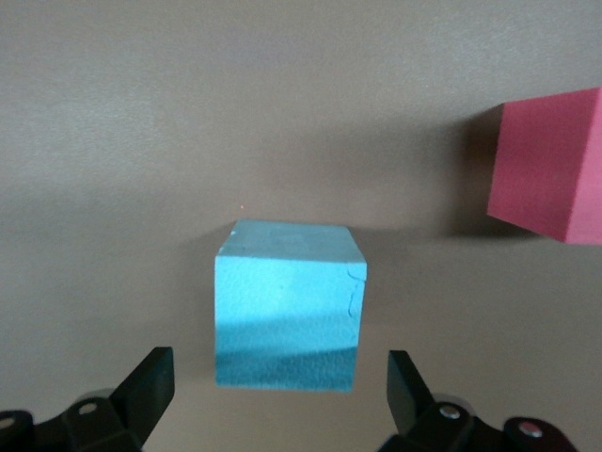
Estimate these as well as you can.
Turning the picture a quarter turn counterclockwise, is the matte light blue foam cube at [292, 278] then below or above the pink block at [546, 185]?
Below
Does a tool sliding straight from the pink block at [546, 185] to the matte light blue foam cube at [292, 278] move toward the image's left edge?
Yes
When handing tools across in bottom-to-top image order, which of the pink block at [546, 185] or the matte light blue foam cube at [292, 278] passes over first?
The matte light blue foam cube
